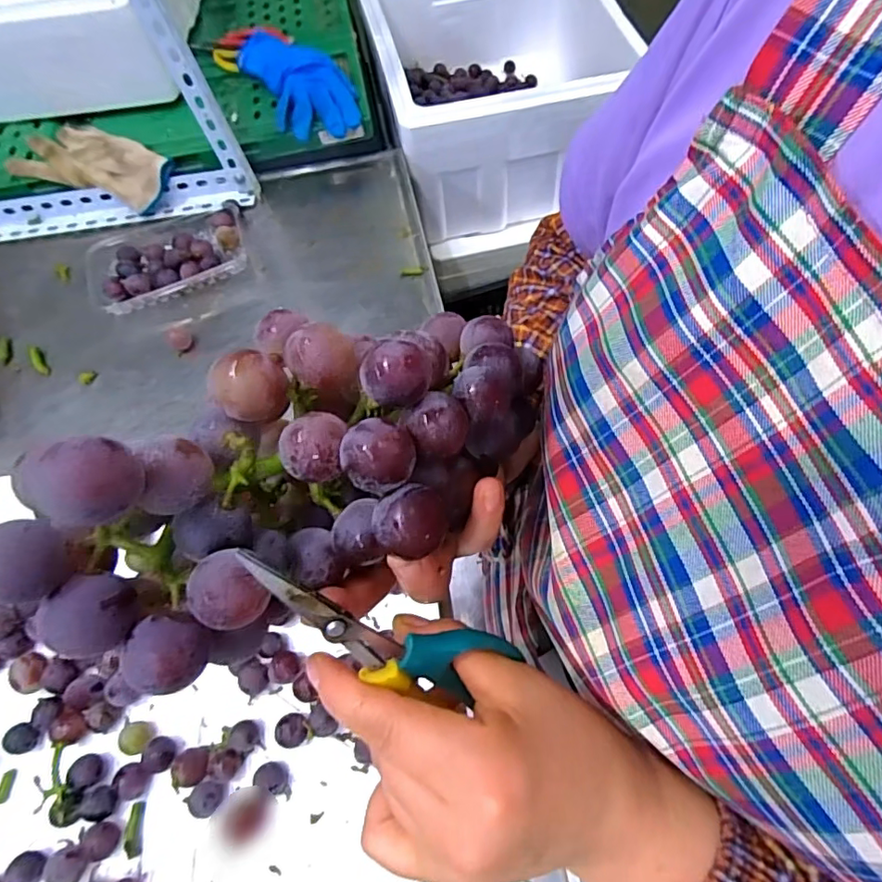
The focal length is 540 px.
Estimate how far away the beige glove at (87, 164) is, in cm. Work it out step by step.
Edges: (27, 143), (164, 186)
True span: about 18.6 cm
Span in the image = sqrt((164 - 27)^2 + (186 - 143)^2) = 144 px
Depth = focal length * true span / span in the image = 540 * 18.6 / 144 = 69.8 cm
